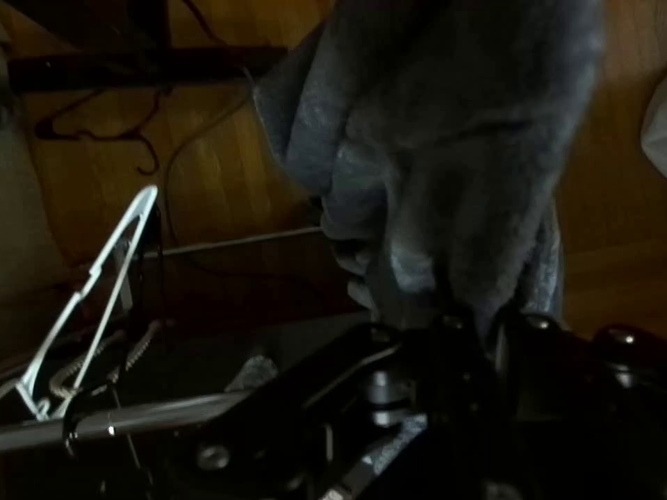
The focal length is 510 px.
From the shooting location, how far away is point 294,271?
1268mm

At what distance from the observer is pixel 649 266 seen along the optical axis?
1297 mm

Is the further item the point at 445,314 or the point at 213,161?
the point at 213,161

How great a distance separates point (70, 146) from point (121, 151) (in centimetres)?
12.0

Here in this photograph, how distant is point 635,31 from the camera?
1.279 meters

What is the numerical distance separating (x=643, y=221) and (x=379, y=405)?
4.693ft

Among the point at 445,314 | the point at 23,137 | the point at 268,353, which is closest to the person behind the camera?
the point at 445,314

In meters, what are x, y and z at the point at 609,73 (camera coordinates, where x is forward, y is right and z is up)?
(1.285, 0.723, 0.464)

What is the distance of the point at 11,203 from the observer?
1.133 m

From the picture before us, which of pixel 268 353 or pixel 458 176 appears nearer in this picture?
pixel 458 176

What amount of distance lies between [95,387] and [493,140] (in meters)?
0.693

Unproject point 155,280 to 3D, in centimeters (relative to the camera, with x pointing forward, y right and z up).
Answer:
(126.8, -42.6, -7.3)

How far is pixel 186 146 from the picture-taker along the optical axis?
1.259m

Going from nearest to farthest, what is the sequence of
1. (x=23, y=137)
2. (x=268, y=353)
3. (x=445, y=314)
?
(x=445, y=314), (x=268, y=353), (x=23, y=137)

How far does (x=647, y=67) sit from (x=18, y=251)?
1563mm

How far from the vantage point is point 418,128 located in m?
0.161

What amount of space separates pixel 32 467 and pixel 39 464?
0.013m

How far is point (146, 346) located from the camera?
0.799 metres

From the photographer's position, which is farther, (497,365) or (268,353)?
(268,353)

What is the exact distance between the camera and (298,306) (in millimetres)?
1274

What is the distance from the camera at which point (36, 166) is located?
1.270 metres

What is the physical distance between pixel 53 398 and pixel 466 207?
27.09 inches

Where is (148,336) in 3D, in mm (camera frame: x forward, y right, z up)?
(824, -288, -136)
